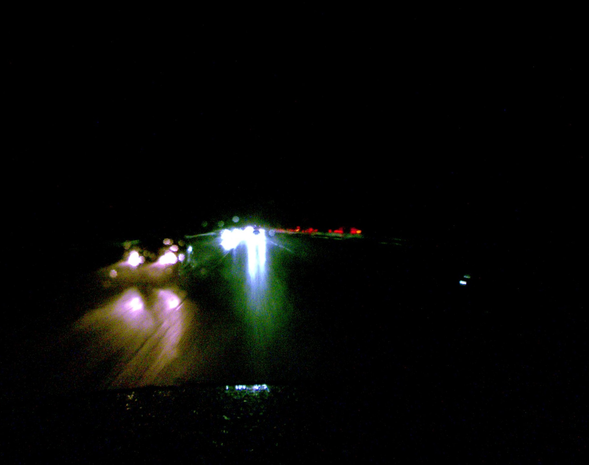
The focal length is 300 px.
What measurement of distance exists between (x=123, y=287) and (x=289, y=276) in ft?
17.8

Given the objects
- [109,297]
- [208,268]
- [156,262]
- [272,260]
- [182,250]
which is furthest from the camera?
[272,260]

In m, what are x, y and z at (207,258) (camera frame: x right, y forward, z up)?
(-5.04, 16.86, -1.53)

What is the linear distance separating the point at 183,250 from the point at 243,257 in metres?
6.97

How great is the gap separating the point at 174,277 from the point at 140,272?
42.0 inches

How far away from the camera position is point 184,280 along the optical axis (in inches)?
384

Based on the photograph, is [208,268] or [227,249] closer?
[208,268]

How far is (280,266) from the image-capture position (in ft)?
43.1

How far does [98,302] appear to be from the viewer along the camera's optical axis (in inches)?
268

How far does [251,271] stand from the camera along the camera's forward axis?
38.0ft

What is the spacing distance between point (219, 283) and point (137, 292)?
2604mm

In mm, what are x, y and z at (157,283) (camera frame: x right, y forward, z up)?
(-4389, 9144, -1629)

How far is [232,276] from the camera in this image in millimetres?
10436

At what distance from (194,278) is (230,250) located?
13440mm

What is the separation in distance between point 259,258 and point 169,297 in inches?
378

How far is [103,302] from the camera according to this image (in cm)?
682

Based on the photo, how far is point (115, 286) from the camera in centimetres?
876

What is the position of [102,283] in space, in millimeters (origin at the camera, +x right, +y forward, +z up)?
(-6610, 9557, -1765)

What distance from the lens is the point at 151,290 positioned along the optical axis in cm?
904

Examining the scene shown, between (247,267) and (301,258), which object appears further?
(301,258)

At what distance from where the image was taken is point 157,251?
30.5 feet

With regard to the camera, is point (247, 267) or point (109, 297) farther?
point (247, 267)

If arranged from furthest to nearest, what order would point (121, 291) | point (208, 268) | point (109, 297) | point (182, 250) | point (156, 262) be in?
point (208, 268)
point (182, 250)
point (156, 262)
point (121, 291)
point (109, 297)
